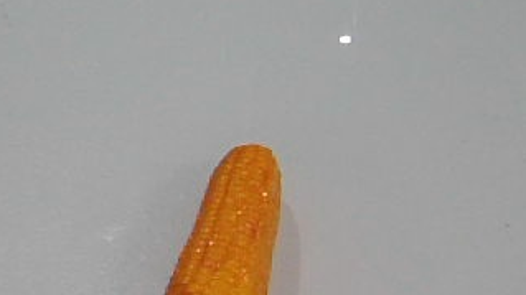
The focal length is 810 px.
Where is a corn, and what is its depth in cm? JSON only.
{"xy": [218, 285], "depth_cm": 37.1}
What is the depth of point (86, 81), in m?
0.537
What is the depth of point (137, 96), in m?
0.526
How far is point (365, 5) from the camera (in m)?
0.584
